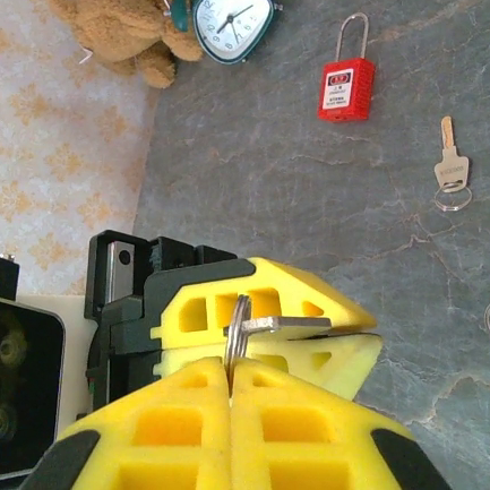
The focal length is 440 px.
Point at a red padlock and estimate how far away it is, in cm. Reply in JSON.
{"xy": [345, 94], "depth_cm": 35.0}
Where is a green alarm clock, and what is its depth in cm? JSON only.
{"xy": [232, 8], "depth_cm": 43.4}
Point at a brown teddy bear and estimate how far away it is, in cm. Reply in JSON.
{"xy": [117, 19], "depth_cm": 50.9}
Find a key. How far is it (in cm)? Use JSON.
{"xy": [450, 172], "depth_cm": 29.5}
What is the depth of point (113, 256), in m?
0.17
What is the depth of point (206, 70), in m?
0.55
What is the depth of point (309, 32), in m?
0.42
